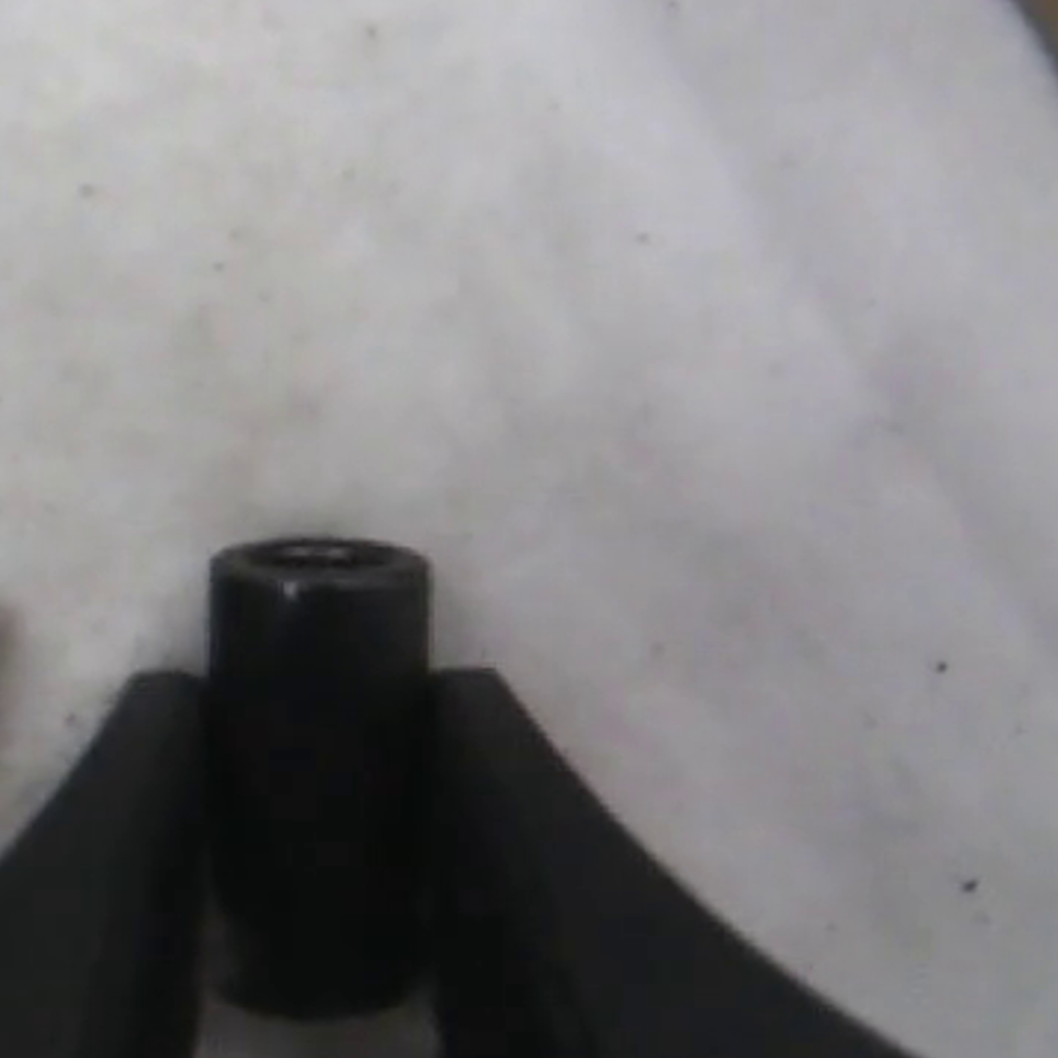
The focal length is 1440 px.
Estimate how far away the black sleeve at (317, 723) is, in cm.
10.5
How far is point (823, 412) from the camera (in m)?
0.13
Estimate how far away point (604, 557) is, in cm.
12.9
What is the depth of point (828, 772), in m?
0.13
